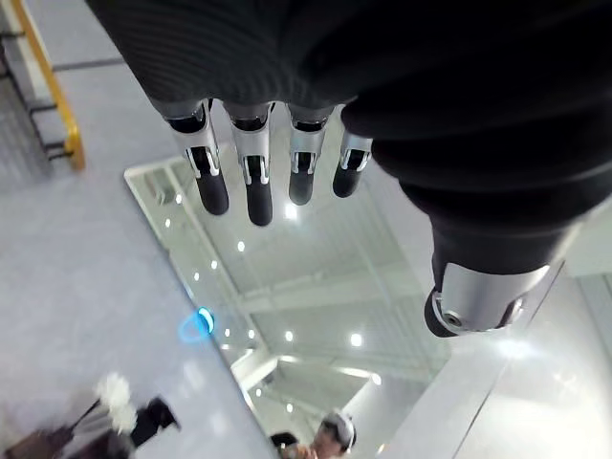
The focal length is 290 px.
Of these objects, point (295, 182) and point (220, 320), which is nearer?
point (295, 182)

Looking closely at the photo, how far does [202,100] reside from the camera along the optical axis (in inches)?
3.84

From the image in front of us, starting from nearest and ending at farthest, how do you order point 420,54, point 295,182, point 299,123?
point 420,54 < point 299,123 < point 295,182

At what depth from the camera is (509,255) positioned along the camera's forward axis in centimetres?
7.0

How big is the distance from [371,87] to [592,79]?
33 millimetres

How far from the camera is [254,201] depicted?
17.9cm

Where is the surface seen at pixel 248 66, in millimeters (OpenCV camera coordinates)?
(-15, -40, 67)

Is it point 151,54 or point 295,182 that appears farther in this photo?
point 295,182

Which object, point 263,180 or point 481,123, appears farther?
point 263,180

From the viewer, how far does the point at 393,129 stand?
5.9 centimetres

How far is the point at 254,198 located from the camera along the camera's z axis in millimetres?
177

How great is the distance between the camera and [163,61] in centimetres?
6.8

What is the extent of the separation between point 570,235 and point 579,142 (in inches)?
1.05

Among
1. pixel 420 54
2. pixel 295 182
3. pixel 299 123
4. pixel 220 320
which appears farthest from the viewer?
pixel 220 320

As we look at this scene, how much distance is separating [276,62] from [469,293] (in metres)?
0.082

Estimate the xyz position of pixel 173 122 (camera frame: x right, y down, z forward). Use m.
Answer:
(-0.055, -0.045, 0.113)

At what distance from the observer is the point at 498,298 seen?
0.087 m

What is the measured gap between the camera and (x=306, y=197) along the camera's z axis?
0.609ft

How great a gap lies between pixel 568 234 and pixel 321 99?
6.3 centimetres

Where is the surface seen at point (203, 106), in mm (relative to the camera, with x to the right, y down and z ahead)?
(-43, -50, 111)

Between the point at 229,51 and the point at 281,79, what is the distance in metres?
0.013

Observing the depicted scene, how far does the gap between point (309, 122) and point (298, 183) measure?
0.047m

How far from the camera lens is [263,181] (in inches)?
6.80
